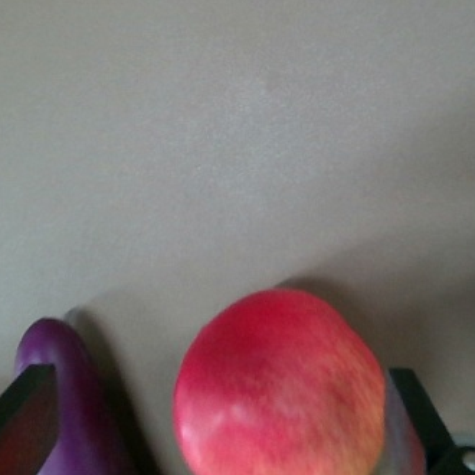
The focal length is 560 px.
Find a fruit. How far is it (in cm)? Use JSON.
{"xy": [281, 408], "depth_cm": 16.4}
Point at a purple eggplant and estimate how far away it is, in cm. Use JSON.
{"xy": [81, 436], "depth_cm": 23.2}
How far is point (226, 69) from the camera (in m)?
0.23
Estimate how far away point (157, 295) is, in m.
0.25
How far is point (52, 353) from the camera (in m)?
0.24
